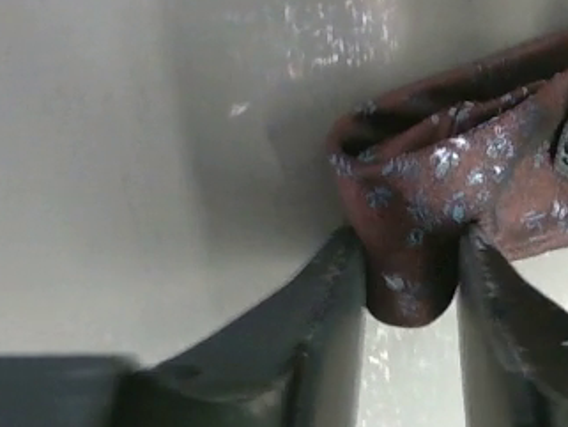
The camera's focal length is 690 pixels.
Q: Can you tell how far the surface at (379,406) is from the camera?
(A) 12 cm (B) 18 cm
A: (B) 18 cm
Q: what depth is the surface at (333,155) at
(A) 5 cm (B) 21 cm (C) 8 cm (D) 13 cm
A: (D) 13 cm
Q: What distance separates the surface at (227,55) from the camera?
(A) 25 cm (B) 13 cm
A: (B) 13 cm
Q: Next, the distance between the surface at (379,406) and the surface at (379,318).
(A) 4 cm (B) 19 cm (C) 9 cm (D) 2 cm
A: (A) 4 cm
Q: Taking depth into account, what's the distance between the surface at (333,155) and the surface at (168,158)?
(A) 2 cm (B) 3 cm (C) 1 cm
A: (B) 3 cm
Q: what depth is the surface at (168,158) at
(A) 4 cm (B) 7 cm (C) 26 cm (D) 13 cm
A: (D) 13 cm
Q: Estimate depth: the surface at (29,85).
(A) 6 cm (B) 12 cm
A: (B) 12 cm
